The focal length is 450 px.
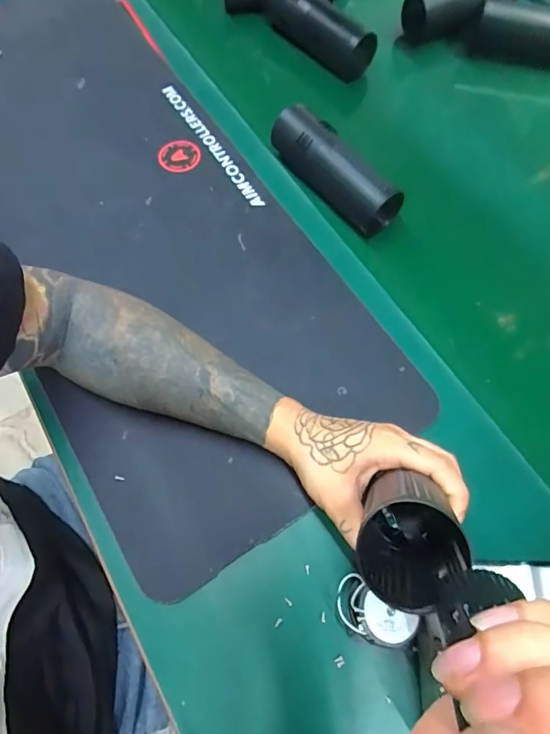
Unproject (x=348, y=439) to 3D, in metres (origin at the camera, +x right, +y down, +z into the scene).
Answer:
(0.053, 0.052, 0.327)

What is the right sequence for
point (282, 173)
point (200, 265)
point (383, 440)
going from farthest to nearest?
point (282, 173)
point (200, 265)
point (383, 440)

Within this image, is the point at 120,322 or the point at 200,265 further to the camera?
the point at 200,265

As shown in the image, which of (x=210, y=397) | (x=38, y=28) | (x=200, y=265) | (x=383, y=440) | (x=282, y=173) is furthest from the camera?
(x=38, y=28)

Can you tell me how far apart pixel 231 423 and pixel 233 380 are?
35 millimetres

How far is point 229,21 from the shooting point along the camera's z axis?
0.76 metres

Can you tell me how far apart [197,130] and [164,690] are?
1.902 ft

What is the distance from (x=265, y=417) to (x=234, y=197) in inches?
11.36

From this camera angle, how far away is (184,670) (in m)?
0.33

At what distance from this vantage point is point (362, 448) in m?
0.32

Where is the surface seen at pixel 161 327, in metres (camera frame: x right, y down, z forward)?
(-0.091, -0.032, 0.362)

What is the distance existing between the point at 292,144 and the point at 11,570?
49.0cm

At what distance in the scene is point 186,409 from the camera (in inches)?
14.43

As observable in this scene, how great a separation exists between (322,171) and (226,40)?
516mm

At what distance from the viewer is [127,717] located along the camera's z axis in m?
0.41

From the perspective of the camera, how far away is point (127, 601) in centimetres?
34.2

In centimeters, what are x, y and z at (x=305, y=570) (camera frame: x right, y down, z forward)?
(2.4, 16.1, 35.7)

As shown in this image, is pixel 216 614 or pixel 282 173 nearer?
pixel 216 614

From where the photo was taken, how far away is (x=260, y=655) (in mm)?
336

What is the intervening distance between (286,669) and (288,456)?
0.506ft

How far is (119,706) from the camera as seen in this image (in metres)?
0.41

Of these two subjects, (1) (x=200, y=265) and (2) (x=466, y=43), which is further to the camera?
(2) (x=466, y=43)

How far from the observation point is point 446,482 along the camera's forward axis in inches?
11.73
